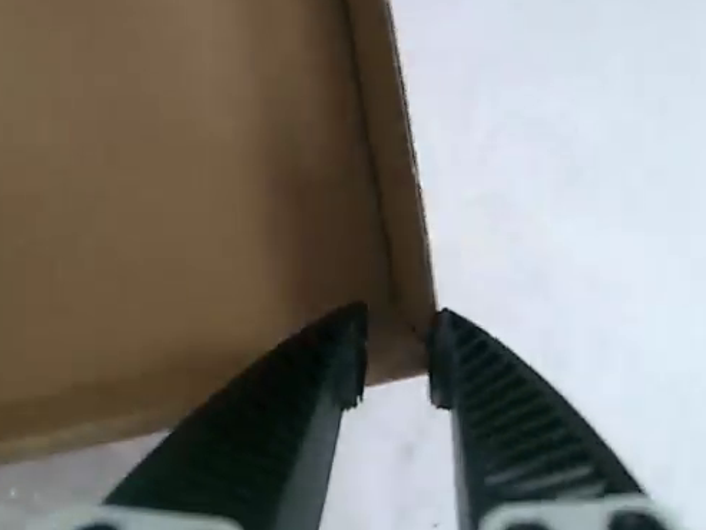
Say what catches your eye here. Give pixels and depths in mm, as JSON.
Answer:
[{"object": "cardboard wall", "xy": [400, 251], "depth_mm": 170}]

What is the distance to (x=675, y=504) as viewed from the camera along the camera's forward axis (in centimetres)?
17.6

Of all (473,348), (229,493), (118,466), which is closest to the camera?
(229,493)

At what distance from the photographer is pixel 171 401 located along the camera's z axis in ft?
0.567

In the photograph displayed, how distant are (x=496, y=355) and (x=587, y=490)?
0.124 feet

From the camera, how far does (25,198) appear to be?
0.600 ft

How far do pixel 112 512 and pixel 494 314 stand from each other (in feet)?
0.403

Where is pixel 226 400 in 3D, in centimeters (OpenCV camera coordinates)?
(-2.0, 2.2, 10.7)

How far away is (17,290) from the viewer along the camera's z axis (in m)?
0.181

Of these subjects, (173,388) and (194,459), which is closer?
(194,459)

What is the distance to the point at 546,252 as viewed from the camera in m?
0.182

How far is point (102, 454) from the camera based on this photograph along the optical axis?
0.173 m

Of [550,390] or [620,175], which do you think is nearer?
[550,390]

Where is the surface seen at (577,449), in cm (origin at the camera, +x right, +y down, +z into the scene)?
(3.2, 2.6, 9.1)

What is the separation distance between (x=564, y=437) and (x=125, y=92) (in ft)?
0.502

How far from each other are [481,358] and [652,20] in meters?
0.135

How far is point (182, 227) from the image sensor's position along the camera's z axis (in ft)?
0.604

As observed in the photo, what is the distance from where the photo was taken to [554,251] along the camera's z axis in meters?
0.182
